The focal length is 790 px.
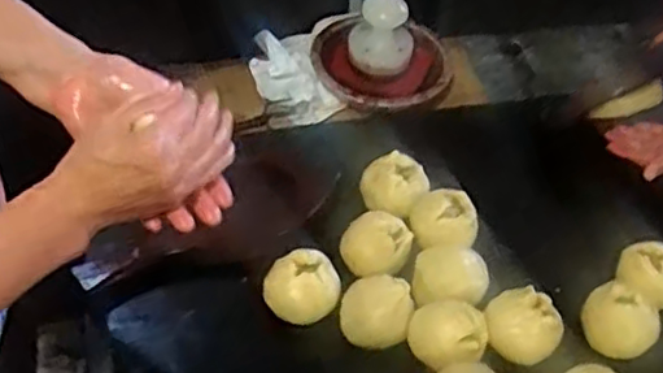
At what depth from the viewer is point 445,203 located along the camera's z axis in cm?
86.9

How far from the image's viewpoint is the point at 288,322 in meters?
0.806

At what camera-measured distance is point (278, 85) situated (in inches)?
41.59

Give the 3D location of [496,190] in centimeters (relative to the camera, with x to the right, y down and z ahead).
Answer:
(20.6, 0.5, 97.7)

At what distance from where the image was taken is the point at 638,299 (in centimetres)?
78.1

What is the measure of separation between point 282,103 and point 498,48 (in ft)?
1.197

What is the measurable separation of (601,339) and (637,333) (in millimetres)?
38

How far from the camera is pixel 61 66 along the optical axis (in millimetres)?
651

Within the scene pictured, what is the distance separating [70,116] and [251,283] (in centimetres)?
28.6

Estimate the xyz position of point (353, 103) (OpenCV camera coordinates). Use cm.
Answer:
(2.9, -10.9, 104.0)

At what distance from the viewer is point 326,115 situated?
104.4cm

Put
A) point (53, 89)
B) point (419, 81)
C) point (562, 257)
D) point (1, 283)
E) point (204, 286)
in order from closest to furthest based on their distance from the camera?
point (1, 283) < point (53, 89) < point (204, 286) < point (562, 257) < point (419, 81)

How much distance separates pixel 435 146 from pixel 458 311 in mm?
276

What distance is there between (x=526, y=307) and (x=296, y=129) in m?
0.398

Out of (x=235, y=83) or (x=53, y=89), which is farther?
(x=235, y=83)

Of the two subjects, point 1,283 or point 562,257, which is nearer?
point 1,283

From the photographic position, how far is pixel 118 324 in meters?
0.827

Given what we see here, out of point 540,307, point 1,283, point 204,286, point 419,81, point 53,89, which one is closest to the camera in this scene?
point 1,283

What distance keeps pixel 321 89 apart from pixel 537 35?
1.298 ft

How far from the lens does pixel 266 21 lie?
43.75 inches

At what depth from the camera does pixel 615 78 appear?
3.216 ft

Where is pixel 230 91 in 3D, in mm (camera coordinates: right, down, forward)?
(-136, -128, 1086)
